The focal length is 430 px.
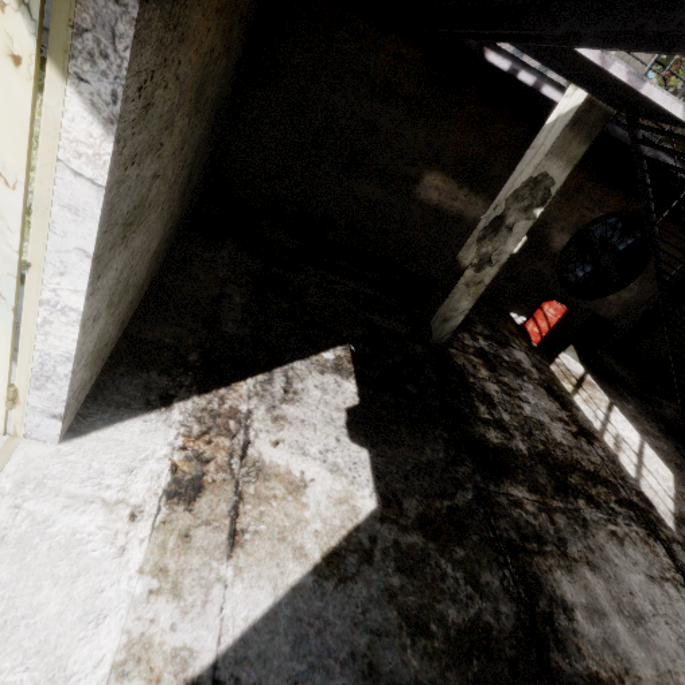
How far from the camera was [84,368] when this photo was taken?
3145mm

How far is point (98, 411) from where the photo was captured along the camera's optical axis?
356 cm

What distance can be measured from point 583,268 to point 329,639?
380 inches

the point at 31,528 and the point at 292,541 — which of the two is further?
the point at 292,541

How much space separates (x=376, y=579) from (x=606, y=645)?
235 cm

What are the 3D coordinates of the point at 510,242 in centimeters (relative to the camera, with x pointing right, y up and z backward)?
(239, 143, -611)

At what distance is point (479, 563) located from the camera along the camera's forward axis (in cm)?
420

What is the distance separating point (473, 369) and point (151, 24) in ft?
20.8

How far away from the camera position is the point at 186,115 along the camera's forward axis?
358 centimetres

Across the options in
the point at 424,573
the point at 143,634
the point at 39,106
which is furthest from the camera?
the point at 39,106

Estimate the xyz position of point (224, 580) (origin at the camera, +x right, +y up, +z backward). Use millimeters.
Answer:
(-818, -1624, -3051)

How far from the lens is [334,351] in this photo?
579 cm

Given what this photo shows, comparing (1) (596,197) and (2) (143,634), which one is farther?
(1) (596,197)

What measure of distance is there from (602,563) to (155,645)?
15.3 ft

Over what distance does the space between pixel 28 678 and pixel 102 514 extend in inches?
35.5

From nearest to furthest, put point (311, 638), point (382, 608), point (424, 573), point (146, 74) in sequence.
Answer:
1. point (146, 74)
2. point (311, 638)
3. point (382, 608)
4. point (424, 573)

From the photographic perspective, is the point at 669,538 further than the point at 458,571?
Yes

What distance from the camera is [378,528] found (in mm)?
3973

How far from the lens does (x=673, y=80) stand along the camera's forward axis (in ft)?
51.6

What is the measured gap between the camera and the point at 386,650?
3213 mm

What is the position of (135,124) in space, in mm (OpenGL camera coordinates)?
(-1126, 1186, -2231)

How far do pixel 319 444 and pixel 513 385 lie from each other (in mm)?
4375

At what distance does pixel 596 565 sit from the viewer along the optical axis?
4.92 metres
